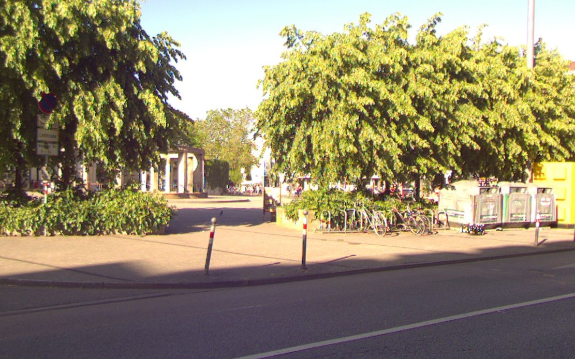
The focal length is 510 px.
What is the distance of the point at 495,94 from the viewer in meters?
19.3

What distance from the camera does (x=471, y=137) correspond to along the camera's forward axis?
769 inches

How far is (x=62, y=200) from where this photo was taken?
42.7ft

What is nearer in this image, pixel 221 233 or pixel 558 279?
pixel 558 279

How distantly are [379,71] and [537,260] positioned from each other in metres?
8.29

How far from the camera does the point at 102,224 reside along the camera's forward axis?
44.3 ft

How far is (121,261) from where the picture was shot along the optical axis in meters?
9.14

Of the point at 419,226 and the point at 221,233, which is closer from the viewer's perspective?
the point at 221,233

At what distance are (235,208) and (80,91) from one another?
12.2 metres

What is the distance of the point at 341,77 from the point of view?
52.3 feet

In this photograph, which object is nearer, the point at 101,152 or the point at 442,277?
the point at 442,277

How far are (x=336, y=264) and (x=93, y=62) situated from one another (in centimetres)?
827

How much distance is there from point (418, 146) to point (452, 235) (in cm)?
348

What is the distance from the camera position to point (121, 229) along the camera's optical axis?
540 inches

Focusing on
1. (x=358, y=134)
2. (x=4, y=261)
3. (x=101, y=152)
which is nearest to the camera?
(x=4, y=261)

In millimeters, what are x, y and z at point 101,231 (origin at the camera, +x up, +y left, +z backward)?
(-1370, 5089, -13523)

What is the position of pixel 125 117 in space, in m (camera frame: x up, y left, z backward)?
(1.63, 4.40, -13.43)

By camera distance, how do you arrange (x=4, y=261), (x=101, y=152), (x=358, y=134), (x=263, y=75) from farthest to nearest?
(x=263, y=75), (x=358, y=134), (x=101, y=152), (x=4, y=261)

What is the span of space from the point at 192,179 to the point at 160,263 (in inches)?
1090

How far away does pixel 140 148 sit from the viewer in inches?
564

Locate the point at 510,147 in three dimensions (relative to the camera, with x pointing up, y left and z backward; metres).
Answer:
(1.14, -8.04, -19.56)

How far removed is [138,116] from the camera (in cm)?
1397

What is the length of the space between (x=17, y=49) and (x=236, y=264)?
23.5ft
